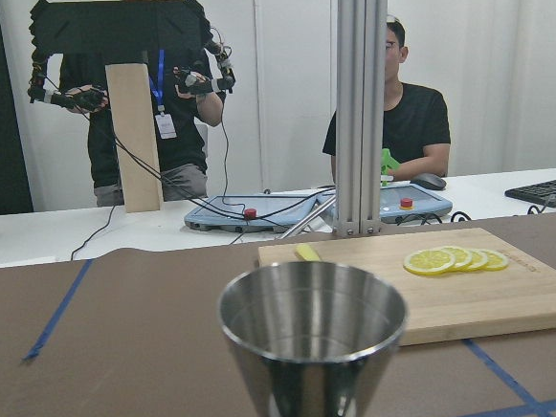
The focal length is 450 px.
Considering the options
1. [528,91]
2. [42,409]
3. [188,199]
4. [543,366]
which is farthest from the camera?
[528,91]

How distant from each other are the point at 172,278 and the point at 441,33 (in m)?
2.568

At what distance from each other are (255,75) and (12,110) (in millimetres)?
1232

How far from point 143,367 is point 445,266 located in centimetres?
33.9

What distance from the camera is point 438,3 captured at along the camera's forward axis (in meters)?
2.563

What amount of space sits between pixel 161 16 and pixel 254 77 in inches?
54.42

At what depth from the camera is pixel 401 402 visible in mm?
338

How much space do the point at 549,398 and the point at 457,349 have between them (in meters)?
0.080

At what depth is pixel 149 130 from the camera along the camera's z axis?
119.5 cm

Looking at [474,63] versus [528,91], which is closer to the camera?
[528,91]

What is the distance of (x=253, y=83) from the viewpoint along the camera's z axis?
247.3 centimetres

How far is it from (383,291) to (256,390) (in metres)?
0.047

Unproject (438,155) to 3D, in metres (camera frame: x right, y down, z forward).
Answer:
(0.608, -0.201, 1.693)

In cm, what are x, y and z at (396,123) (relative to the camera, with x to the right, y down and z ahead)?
(46.4, -33.1, 175.0)

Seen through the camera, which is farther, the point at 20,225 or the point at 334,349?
the point at 20,225

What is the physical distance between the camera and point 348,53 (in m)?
0.596

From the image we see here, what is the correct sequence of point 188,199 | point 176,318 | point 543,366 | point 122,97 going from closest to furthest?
point 543,366, point 176,318, point 122,97, point 188,199

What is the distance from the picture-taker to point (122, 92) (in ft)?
3.784

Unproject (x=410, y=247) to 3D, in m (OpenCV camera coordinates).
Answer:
(0.174, 0.051, 0.588)

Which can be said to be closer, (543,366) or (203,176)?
(543,366)

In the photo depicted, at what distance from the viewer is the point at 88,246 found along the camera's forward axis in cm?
99.3

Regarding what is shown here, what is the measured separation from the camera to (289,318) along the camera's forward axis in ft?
0.470

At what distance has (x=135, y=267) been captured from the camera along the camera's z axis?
60.5 centimetres
